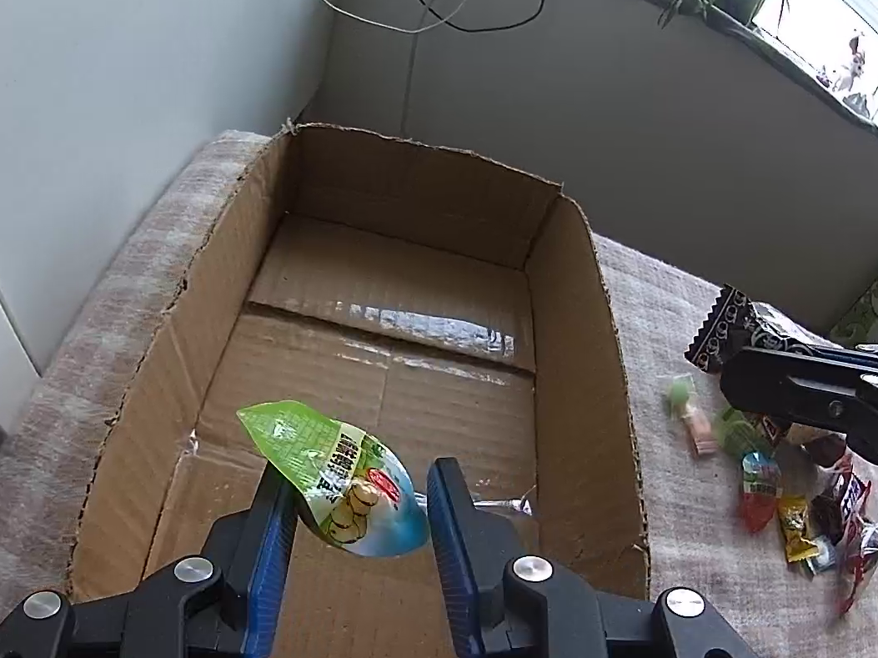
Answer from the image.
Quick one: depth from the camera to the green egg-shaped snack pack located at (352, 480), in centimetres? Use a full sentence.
The camera is separated from the green egg-shaped snack pack located at (352, 480) by 10.6 cm.
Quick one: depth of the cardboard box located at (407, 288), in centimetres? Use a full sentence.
The camera is separated from the cardboard box located at (407, 288) by 27.5 cm.
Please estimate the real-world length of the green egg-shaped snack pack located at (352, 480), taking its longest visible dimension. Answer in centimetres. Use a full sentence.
The longest visible dimension of the green egg-shaped snack pack located at (352, 480) is 4.2 cm.
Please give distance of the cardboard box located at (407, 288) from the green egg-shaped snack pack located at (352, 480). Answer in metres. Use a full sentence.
The straight-line distance between the cardboard box located at (407, 288) and the green egg-shaped snack pack located at (352, 480) is 0.180 m.
